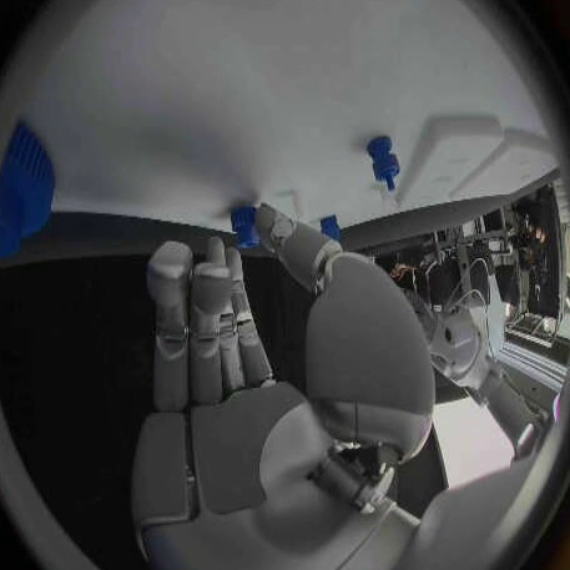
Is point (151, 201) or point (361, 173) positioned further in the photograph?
point (361, 173)

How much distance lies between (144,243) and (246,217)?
0.113 meters

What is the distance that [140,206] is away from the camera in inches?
2.79

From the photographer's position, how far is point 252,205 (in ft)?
0.387

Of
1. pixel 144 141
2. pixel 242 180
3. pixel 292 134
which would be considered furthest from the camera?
pixel 242 180

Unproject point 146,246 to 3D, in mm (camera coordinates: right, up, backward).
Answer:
(-142, 33, -136)

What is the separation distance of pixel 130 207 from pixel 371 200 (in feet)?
0.637

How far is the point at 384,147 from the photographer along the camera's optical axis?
0.068m

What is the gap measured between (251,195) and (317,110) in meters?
0.064

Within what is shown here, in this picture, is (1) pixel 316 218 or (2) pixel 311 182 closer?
(2) pixel 311 182

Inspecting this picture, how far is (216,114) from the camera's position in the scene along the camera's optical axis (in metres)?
0.044

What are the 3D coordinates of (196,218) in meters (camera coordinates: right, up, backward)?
(-0.065, 0.040, -0.111)

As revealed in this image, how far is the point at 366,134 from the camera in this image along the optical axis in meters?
0.065

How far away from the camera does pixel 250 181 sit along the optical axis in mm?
90

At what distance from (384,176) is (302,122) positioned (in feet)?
0.156

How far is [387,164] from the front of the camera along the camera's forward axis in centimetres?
6.8

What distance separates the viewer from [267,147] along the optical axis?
68mm

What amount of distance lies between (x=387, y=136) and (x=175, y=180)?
0.111m

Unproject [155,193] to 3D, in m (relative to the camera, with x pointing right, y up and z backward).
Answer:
(-0.069, 0.040, -0.069)

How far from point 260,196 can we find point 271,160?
0.034 metres

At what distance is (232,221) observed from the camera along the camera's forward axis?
0.115 metres

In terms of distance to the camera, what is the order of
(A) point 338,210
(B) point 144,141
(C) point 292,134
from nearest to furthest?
(B) point 144,141
(C) point 292,134
(A) point 338,210
